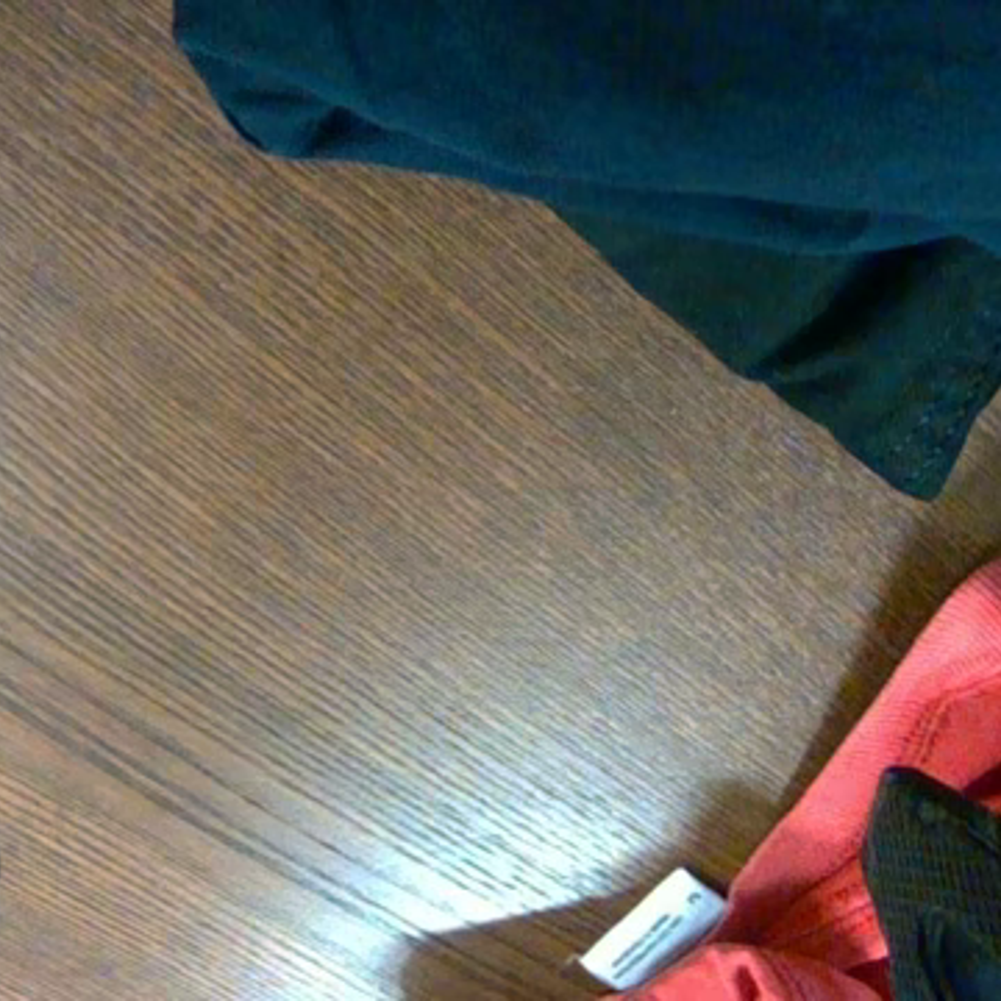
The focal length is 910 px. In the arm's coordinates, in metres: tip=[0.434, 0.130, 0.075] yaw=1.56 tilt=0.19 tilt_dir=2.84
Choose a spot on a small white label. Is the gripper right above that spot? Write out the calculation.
Small white label: pixel (671, 927)
Where the gripper would land: (408, 558)
Offset right in the image: about 0.061 m
Offset up in the image: about -0.091 m
Image right, in the arm's axes = (cos(yaw), sin(yaw)) = (cos(1.56), sin(1.56)) = (0.011, 1.000)
Image up, in the arm's axes = (-sin(yaw), cos(yaw)) = (-1.000, 0.011)
Move = offset right * image right + offset up * image up = 0.061 * (0.011, 1.000) + (-0.091) * (-1.000, 0.011) = (0.092, 0.060) m
Target = tip + move = (0.434, 0.130) + (0.092, 0.060) = (0.526, 0.190) m
Length of the move = sqrt(0.092^2 + 0.060^2) = 0.110 m
Lined up (within 0.02 m)? 0.110 >= 0.02, so no
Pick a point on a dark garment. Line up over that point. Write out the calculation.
Dark garment: pixel (796, 168)
Where the gripper would land: (408, 558)
Offset right in the image: about 0.043 m
Offset up in the image: about 0.067 m
Image right, in the arm's axes = (cos(yaw), sin(yaw)) = (cos(1.56), sin(1.56)) = (0.011, 1.000)
Image up, in the arm's axes = (-sin(yaw), cos(yaw)) = (-1.000, 0.011)
Move = offset right * image right + offset up * image up = 0.043 * (0.011, 1.000) + 0.067 * (-1.000, 0.011) = (-0.067, 0.044) m
Target = tip + move = (0.434, 0.130) + (-0.067, 0.044) = (0.367, 0.174) m
Length of the move = sqrt((-0.067)^2 + 0.044^2) = 0.080 m
Lined up already (within 0.02 m)? 0.080 >= 0.02, so no
